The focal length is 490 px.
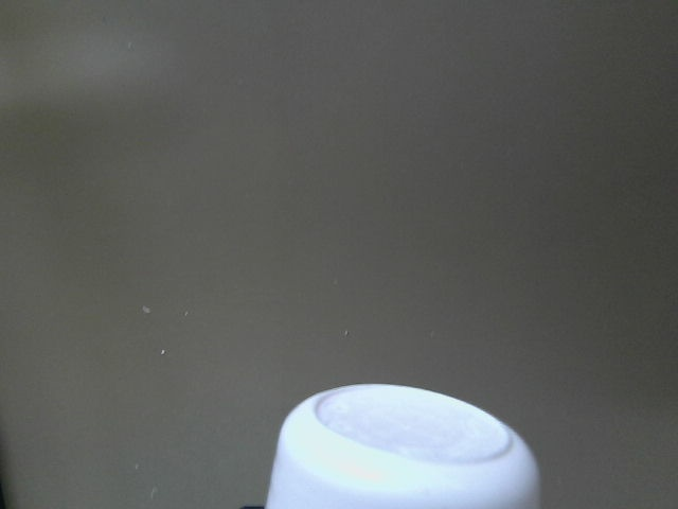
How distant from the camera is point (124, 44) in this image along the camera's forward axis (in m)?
0.343

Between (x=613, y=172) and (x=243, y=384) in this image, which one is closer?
(x=613, y=172)

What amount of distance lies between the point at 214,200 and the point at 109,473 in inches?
12.49

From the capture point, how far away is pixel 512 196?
29.0 centimetres

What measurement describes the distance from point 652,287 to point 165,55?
339 millimetres

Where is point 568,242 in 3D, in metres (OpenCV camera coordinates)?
(0.134, -0.009, 0.288)

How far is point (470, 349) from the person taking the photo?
0.326 meters

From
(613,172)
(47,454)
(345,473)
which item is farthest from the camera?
(47,454)

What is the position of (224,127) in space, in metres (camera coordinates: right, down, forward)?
(-0.079, -0.089, 0.338)

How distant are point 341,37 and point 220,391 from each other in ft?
0.939

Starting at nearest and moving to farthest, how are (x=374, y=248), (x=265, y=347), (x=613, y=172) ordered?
(x=613, y=172)
(x=374, y=248)
(x=265, y=347)

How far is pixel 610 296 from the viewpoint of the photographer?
0.289 m

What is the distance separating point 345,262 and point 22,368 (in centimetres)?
36.5

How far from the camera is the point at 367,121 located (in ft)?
1.002

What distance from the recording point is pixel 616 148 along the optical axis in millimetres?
266

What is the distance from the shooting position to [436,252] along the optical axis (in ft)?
1.034

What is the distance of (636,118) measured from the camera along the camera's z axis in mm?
259

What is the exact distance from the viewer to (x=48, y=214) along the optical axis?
414mm

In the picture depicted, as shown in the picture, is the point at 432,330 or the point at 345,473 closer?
the point at 345,473

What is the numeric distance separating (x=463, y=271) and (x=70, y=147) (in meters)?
0.313

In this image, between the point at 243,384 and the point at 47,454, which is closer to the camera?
the point at 243,384

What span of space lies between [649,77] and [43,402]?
1.848 feet

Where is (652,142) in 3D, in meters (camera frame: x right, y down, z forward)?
(0.165, -0.061, 0.259)
